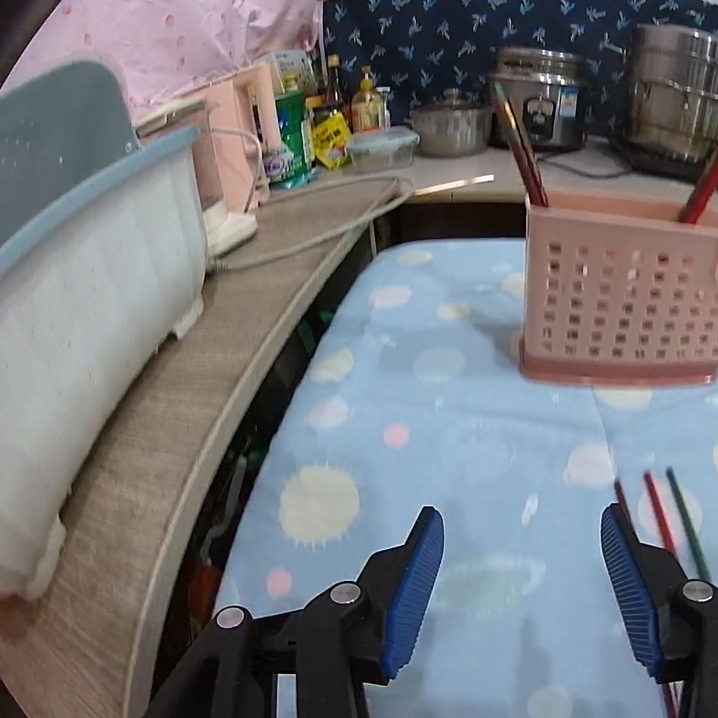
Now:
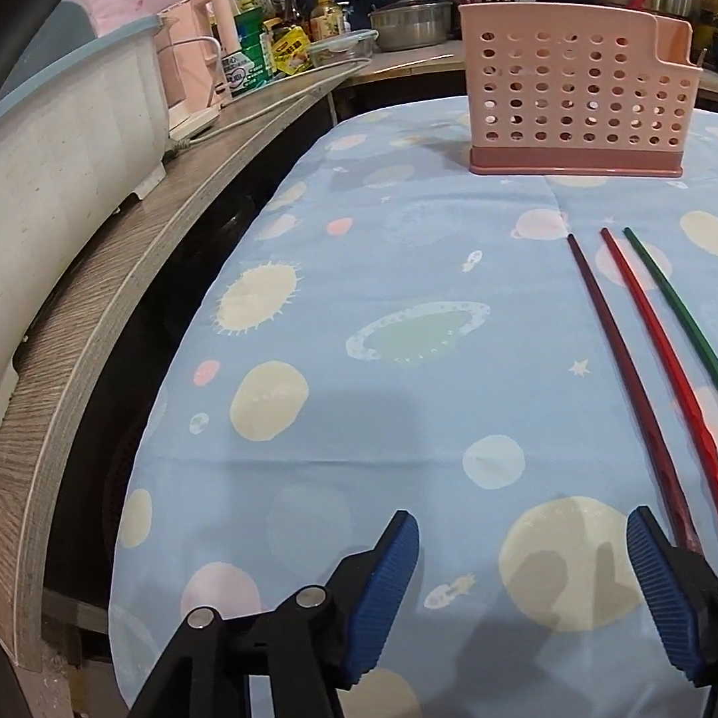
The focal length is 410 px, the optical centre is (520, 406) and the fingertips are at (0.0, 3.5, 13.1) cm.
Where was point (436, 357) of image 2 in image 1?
[501, 614]
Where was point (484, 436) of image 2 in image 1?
[541, 688]
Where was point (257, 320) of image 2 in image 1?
[322, 536]
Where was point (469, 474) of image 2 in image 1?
[528, 714]
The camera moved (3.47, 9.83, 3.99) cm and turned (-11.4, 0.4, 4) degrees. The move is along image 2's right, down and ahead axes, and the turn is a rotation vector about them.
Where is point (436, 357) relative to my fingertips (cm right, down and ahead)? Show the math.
Same point in image 1: (501, 614)
Lens distortion: too large to triangulate
Depth ≈ 19.2 cm
Right of the camera = (x - centre x) · depth / focal length = (436 - 520) · 19.2 / 410 = -3.9 cm
Down from the camera = (y - centre y) · depth / focal length = (357 - 406) · 19.2 / 410 = -2.3 cm
Offset = (right, down, depth) - fingertips = (-3.9, -2.3, 19.2) - (0.0, 3.5, 13.1) = (-3.9, -5.8, 6.1) cm
Between the fingers? no
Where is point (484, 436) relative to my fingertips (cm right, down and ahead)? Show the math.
Same point in image 1: (541, 688)
Lens distortion: too large to triangulate
Depth ≈ 17.0 cm
Right of the camera = (x - centre x) · depth / focal length = (484 - 520) · 17.0 / 410 = -1.5 cm
Down from the camera = (y - centre y) · depth / focal length = (436 - 406) · 17.0 / 410 = 1.2 cm
Offset = (right, down, depth) - fingertips = (-1.5, 1.2, 17.0) - (0.0, 3.5, 13.1) = (-1.5, -2.3, 3.9) cm
Between the fingers? no
